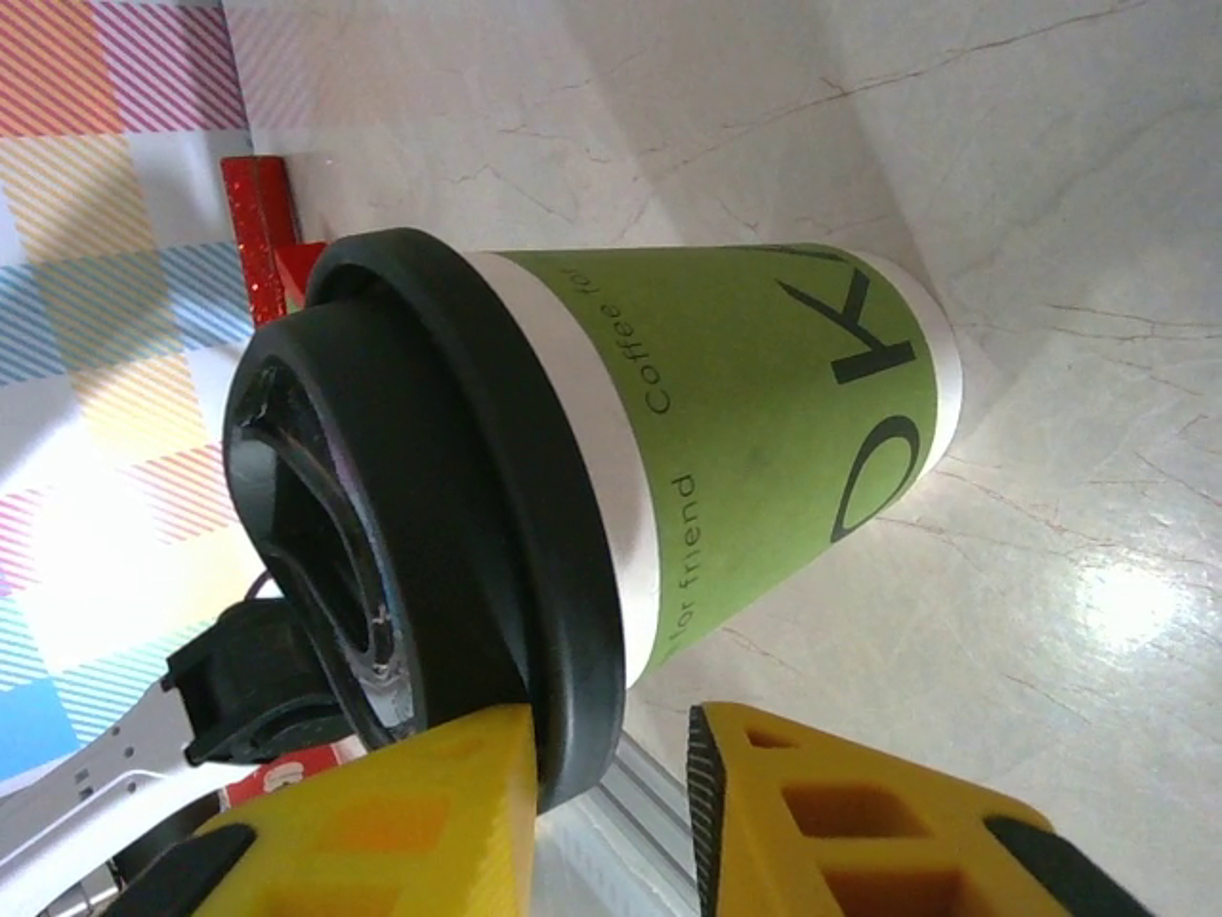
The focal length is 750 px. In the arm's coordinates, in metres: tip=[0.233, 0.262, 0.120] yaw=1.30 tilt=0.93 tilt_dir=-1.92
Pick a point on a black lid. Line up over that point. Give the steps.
Black lid: pixel (413, 495)
Spot straight below the gripper: (625, 737)
Error right in the picture ≈ -0.019 m
Error up in the picture ≈ 0.031 m
Picture right, in the arm's axes = (cos(yaw), sin(yaw)) = (cos(1.30), sin(1.30)) = (0.267, 0.964)
Picture up, in the arm's axes = (-sin(yaw), cos(yaw)) = (-0.964, 0.267)
Move = error right × picture right + error up × picture up = -0.019 × (0.267, 0.964) + 0.031 × (-0.964, 0.267) = (-0.035, -0.010) m
Goal = tip + move = (0.233, 0.262) + (-0.035, -0.010) = (0.198, 0.252) m
Distance to move = √((-0.035)² + (-0.010)²) = 0.036 m
Lined up to begin with (within 0.02 m)? 0.036 ≥ 0.02, so no
